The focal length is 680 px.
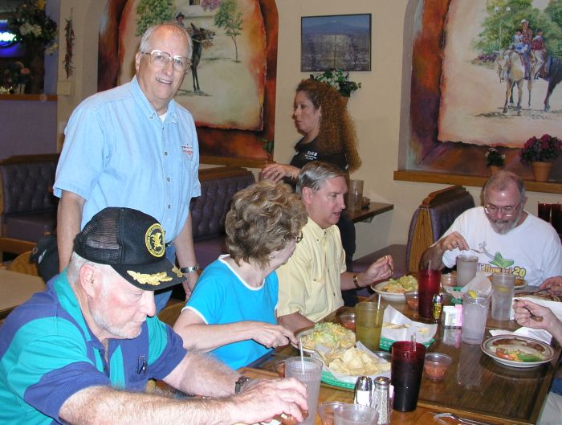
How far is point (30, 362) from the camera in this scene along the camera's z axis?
1470mm

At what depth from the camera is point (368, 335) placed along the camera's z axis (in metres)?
2.40

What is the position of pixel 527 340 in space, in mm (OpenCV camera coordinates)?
(913, 474, 2537)

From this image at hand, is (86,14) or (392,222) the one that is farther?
(86,14)

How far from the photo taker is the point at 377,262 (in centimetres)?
323

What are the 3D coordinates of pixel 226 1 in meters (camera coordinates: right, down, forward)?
(-0.57, -2.22, 7.20)

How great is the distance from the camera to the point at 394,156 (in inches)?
252

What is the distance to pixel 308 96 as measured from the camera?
479cm

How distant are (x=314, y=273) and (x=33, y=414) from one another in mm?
1684

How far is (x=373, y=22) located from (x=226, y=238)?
4391 mm

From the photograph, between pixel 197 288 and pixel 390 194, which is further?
pixel 390 194

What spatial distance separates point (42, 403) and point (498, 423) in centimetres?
118

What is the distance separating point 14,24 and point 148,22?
1.70m

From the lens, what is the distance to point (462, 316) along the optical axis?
2652mm

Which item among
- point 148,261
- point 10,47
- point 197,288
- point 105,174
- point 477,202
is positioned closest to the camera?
point 148,261

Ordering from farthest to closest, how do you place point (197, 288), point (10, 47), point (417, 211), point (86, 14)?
point (10, 47) > point (86, 14) > point (417, 211) > point (197, 288)

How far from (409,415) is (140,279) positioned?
84 centimetres

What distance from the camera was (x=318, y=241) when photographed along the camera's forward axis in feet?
10.3

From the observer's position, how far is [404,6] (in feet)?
20.3

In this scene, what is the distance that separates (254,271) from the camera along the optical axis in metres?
2.48

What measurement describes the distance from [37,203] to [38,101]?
2187mm

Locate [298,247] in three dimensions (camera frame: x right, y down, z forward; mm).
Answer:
(75, 153, 2955)

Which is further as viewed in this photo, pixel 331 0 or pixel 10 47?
pixel 10 47
